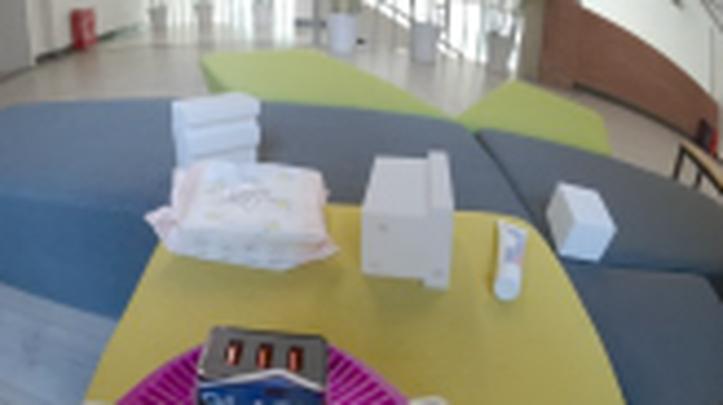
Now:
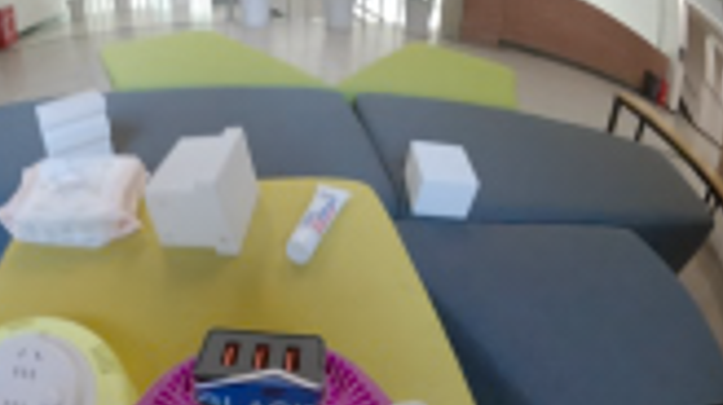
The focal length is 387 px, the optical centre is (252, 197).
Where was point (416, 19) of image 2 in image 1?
[497, 57]
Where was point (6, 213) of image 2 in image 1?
[165, 218]
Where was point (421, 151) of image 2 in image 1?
[569, 194]
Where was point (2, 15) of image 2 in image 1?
[81, 16]
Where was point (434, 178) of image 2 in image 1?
[583, 221]
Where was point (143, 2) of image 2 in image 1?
[225, 18]
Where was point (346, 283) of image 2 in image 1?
[542, 321]
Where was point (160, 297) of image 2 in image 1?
[376, 334]
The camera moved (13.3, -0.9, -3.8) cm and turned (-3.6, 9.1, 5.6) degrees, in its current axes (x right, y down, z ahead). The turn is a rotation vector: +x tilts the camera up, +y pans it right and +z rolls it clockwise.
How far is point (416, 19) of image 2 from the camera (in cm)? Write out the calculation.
Same point in image 1: (497, 57)
Lens distortion: too large to triangulate
Depth by eye ≈ 385.0 cm
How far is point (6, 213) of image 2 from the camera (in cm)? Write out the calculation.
Same point in image 1: (165, 218)
Lens distortion: too large to triangulate
Depth by eye ≈ 34.0 cm
